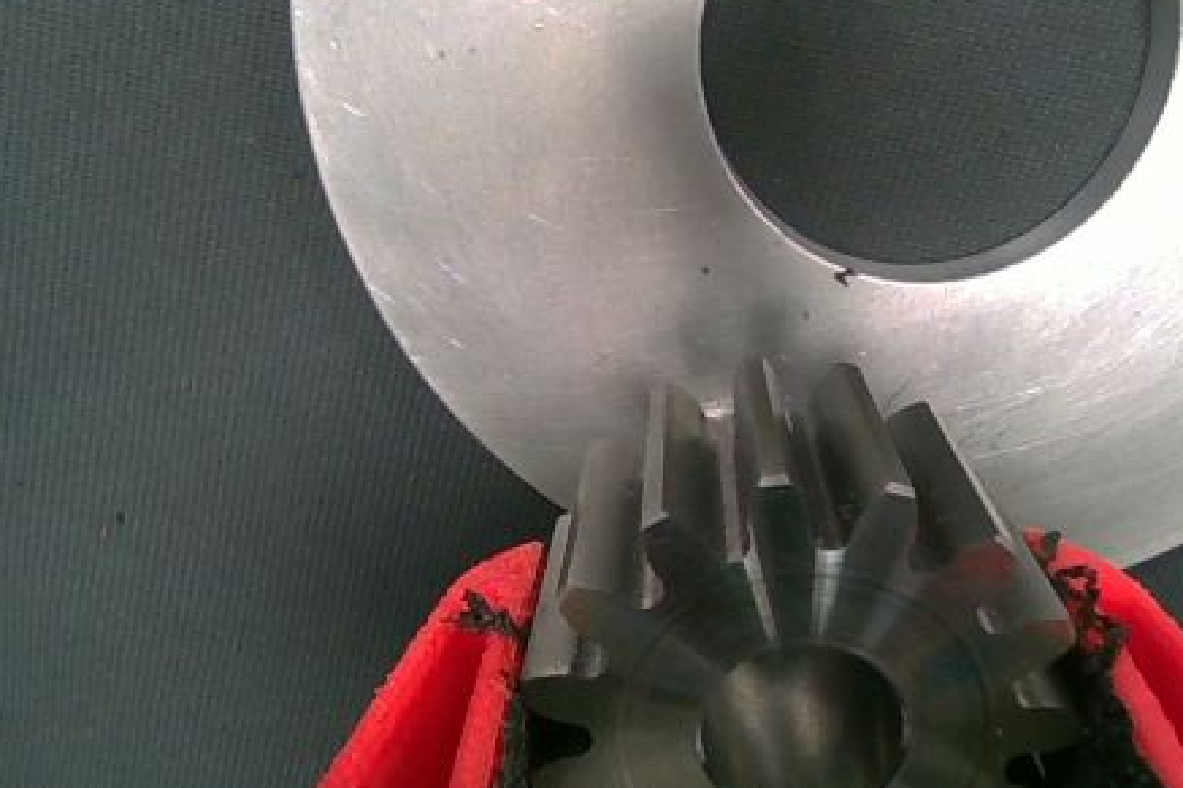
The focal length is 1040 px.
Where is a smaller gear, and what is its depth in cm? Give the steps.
Position in the image: (799, 640)
Edges: (525, 662), (1069, 646)
Span in pixels = √((1069 − 525)² + (662 − 646)²) = 544 px
Physical span ≈ 4.0 cm
Distance = focal length × physical span ÷ span in pixels = 1040 × 4.0 ÷ 544 = 7.6 cm
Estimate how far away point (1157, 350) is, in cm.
12.0
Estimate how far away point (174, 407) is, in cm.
13.0
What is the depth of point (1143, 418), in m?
0.122
